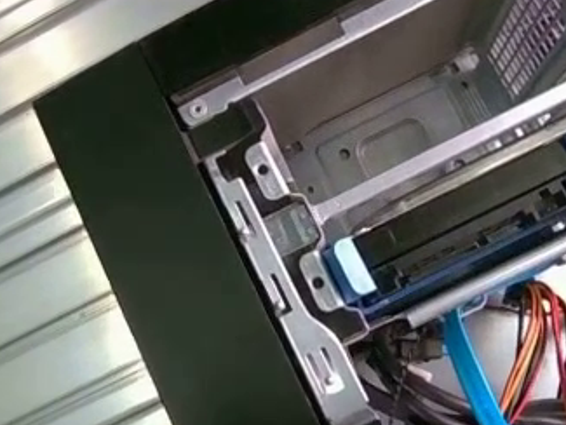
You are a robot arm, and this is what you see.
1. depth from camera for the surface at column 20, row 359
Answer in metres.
0.367 meters.
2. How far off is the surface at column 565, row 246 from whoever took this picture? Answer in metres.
0.201 meters.
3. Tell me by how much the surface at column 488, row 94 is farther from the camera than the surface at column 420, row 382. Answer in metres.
0.078 meters.
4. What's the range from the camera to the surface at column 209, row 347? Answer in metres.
0.180 meters.
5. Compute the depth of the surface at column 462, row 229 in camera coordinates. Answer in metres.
0.198 meters.
